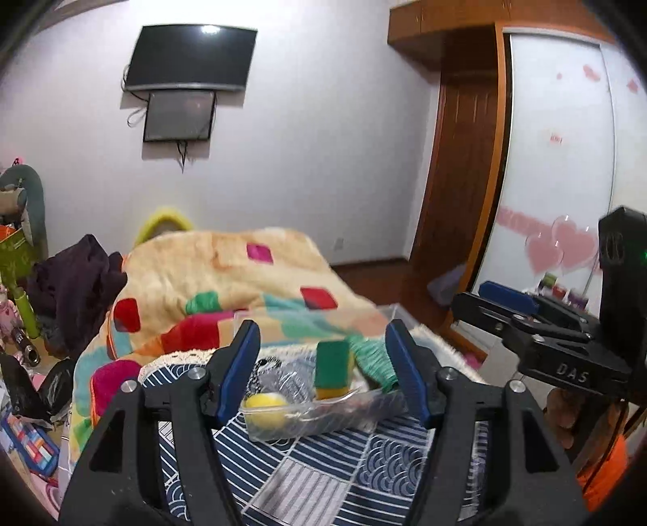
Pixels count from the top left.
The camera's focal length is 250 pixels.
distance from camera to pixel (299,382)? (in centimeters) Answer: 26.8 centimeters
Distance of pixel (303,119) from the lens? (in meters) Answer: 1.446 meters
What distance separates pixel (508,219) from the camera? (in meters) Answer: 1.039 meters
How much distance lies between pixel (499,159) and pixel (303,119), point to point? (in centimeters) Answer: 122.2 centimeters
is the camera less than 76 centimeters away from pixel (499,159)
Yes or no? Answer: No
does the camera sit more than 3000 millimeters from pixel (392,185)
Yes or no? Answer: No
